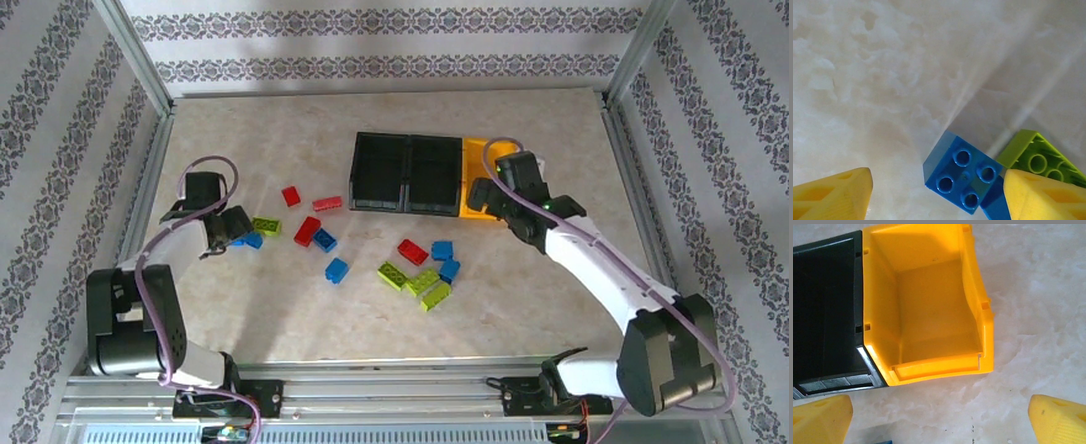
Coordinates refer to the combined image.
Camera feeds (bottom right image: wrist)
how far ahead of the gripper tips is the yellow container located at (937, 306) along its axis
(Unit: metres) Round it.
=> I'd say 0.18 m.
